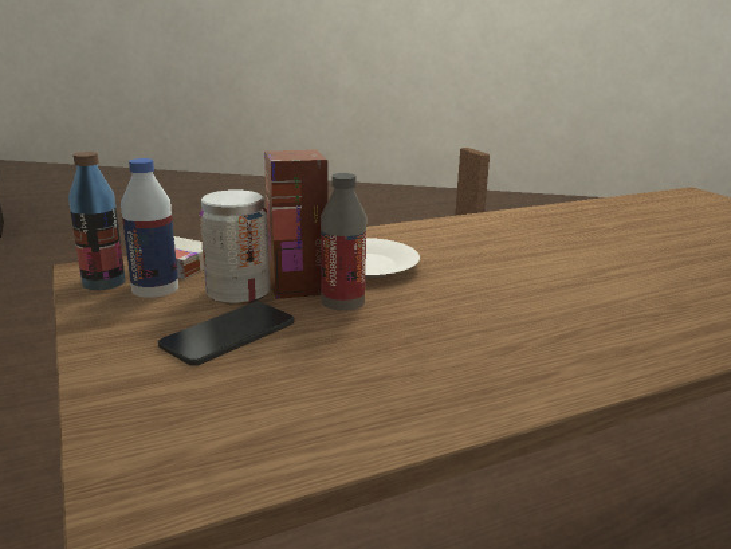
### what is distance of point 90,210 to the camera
Approx. 0.843 metres

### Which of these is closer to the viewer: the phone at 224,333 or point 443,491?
The phone at 224,333

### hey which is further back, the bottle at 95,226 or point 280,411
The bottle at 95,226

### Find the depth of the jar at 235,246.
Approx. 0.814 metres

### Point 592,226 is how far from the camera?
Approx. 1.212 metres

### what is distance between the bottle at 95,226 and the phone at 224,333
Approx. 0.255 metres

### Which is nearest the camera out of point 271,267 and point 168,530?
Point 168,530

